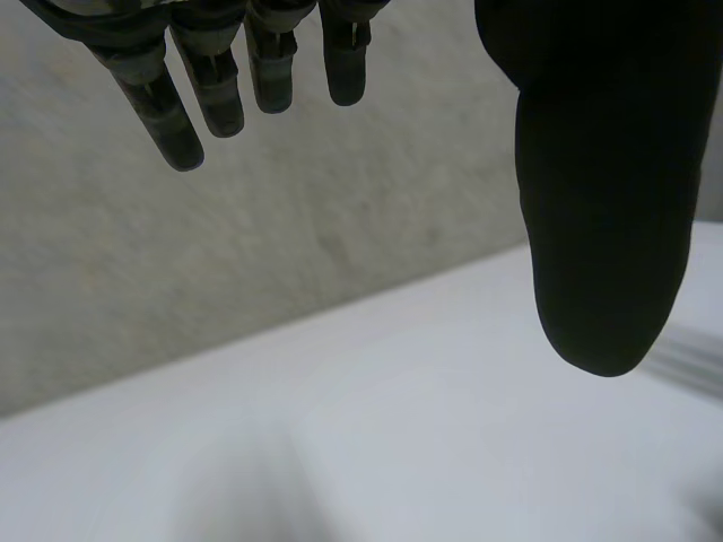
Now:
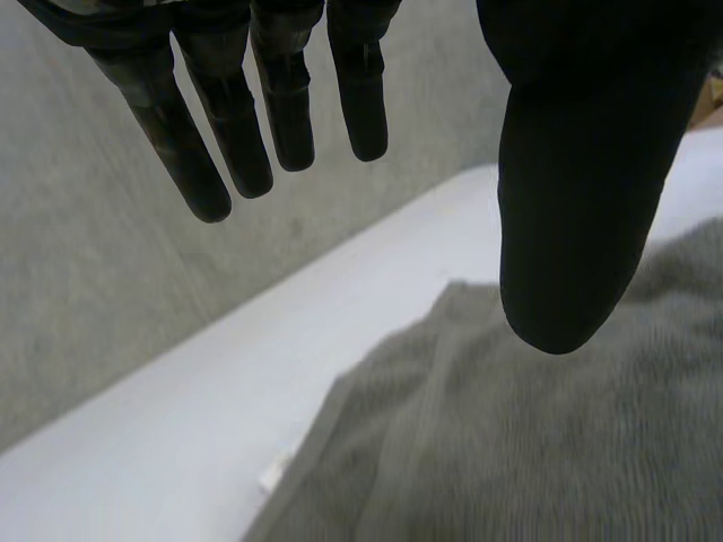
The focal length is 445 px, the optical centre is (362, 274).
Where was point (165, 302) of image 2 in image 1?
[294, 279]
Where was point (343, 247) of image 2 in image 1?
[473, 268]
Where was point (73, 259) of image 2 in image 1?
[227, 219]
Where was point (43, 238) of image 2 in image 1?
[207, 195]
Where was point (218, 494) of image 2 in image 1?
[348, 507]
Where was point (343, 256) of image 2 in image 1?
[474, 278]
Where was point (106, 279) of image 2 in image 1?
[249, 245]
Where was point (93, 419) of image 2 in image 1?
[212, 375]
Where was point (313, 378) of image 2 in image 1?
[449, 410]
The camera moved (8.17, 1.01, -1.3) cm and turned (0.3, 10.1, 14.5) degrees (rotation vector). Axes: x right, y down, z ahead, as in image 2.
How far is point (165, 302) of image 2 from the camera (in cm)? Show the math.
In image 1: (294, 279)
Lens distortion: small
Corrected for the turn = (294, 279) rotated by (-0.3, -10.1, -14.5) degrees = (215, 309)
Parallax in x = 215 - 165 = 50 px
Pixels from centre = 215 - 362 = -147 px
Depth = (focal length · move right - pixels from centre · move ahead) / parallax = (445 · 8.17 - (-147) · (-1.3)) / 50 = (3635.65 - 191.1) / 50 = 3444.55 / 50 = 68.9 cm
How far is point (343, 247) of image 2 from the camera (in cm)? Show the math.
In image 1: (473, 268)
Lens distortion: small
Corrected for the turn = (473, 268) rotated by (-0.3, -10.1, -14.5) degrees = (389, 253)
Parallax in x = 389 - 343 = 46 px
Pixels from centre = 389 - 362 = 27 px
Depth = (focal length · move right - pixels from centre · move ahead) / parallax = (445 · 8.17 - 27 · (-1.3)) / 46 = (3635.65 - (-35.1)) / 46 = 3670.75 / 46 = 79.8 cm
